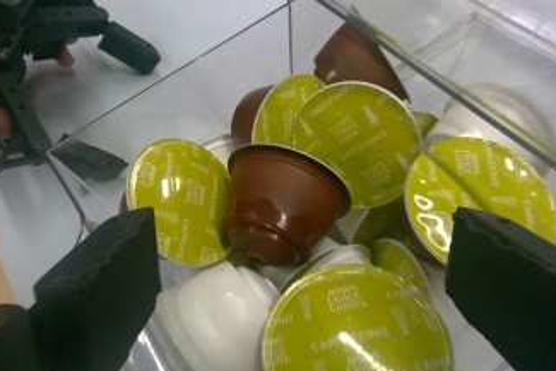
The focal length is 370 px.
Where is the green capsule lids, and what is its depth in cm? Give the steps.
Location: (356, 347)
Edges: (264, 336), (447, 336)
Span in the image = 447 - 264 = 183 px
True span ≈ 5.2 cm
Depth = focal length × true span / span in the image = 370 × 5.2 / 183 = 10.5 cm
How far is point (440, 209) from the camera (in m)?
0.127
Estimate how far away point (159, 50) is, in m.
0.302
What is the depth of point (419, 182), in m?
0.131
